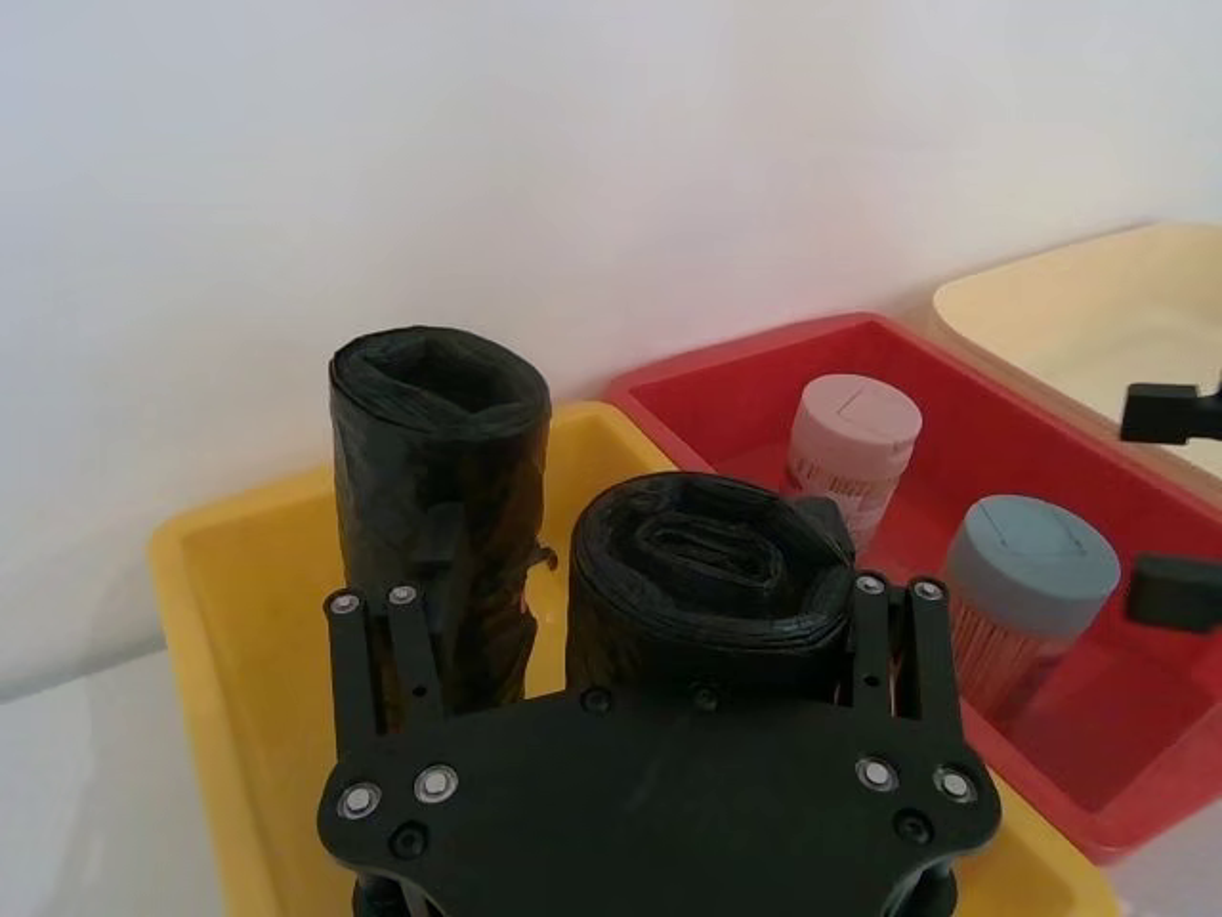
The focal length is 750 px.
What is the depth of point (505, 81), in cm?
24.6
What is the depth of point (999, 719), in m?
0.279
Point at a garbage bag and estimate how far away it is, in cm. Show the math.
Position in the image: (711, 543)
Edge pixels: (569, 575), (848, 602)
Span in pixels = √((848 − 569)² + (602 − 575)²) = 280 px
Actual span ≈ 5.3 cm
Depth = focal length × actual span ÷ span in pixels = 750 × 5.3 ÷ 280 = 14.2 cm
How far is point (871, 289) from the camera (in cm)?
42.9
